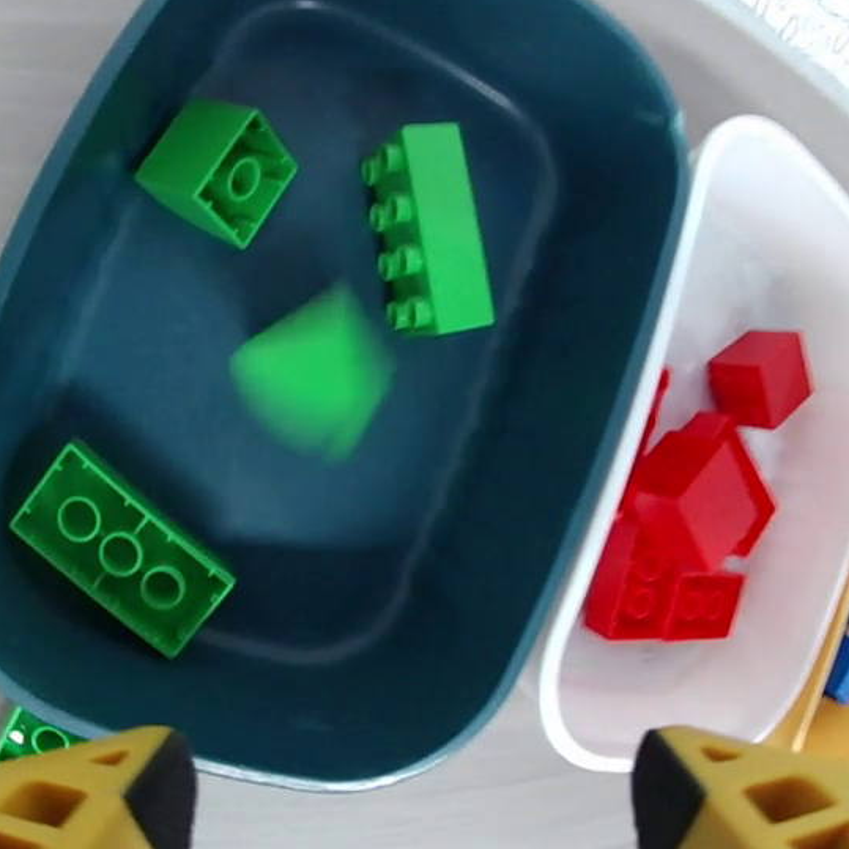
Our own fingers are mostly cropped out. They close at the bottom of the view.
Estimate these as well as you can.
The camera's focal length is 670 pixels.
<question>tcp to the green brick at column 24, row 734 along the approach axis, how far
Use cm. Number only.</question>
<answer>5.8</answer>
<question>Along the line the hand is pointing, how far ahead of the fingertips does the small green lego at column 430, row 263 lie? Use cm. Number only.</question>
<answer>13.3</answer>
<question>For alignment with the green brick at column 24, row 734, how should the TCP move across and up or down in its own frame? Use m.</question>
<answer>0.121 to the left / 0.075 down</answer>
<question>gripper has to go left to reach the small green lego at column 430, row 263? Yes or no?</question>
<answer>no</answer>
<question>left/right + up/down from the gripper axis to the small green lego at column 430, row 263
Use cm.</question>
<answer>1.0 to the right / 4.9 up</answer>
